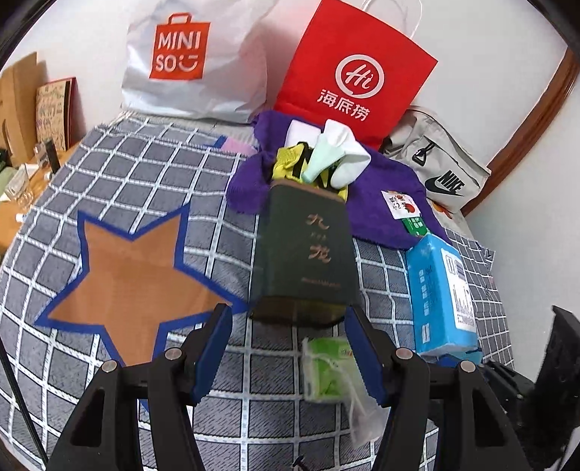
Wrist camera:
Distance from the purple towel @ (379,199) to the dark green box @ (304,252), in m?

0.265

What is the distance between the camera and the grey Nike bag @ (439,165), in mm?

426

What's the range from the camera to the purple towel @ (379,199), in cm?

38.0

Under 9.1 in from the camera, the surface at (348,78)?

Nope.

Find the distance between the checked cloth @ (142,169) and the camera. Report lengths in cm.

23.3

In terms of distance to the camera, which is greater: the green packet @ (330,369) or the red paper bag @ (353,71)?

red paper bag

